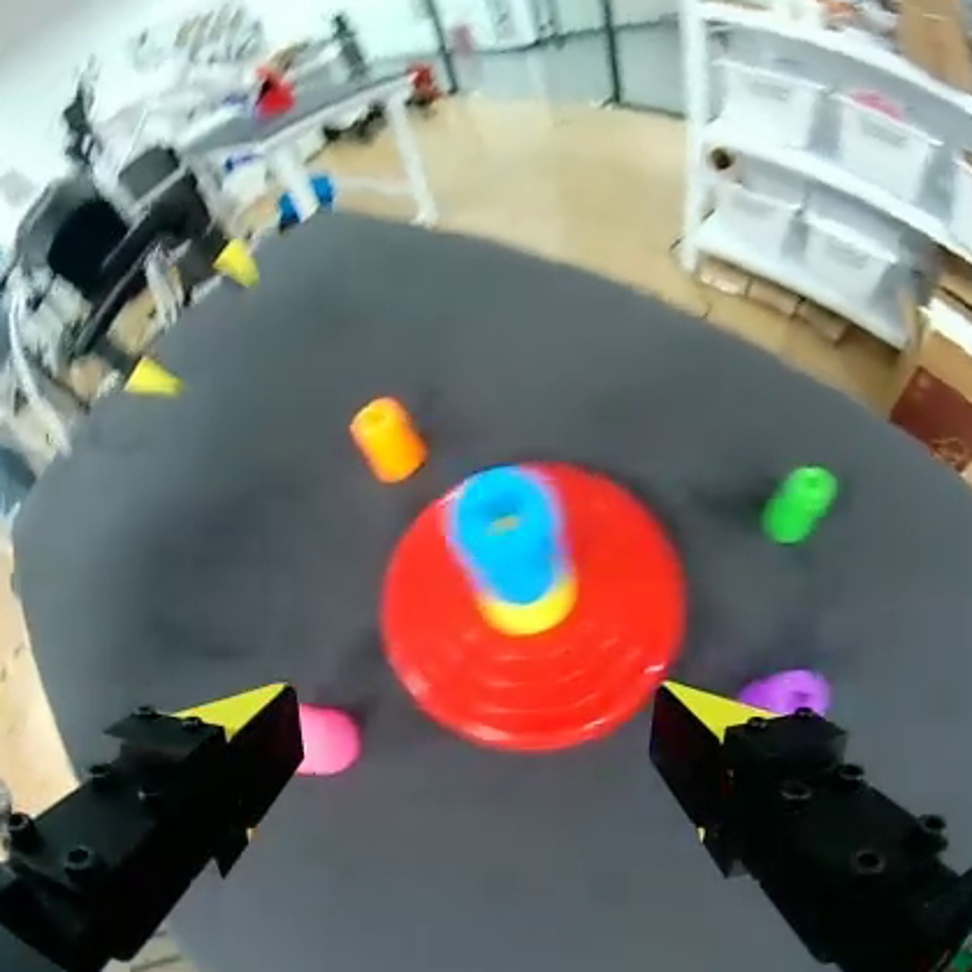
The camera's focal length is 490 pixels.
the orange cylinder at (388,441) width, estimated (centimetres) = 3.7
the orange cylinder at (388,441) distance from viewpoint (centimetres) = 31.3
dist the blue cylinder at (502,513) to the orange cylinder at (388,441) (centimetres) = 15.1
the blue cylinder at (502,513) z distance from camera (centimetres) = 18.9
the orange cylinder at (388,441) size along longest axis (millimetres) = 56
